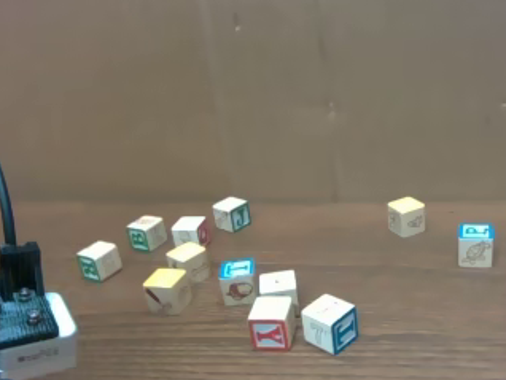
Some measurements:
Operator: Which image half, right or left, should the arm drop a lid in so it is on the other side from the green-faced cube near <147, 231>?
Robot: right
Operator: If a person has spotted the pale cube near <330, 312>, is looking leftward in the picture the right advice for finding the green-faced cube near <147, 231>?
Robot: yes
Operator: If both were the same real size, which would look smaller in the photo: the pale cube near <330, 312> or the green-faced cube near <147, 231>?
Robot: the green-faced cube
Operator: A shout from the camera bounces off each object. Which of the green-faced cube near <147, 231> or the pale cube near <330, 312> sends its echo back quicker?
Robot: the pale cube
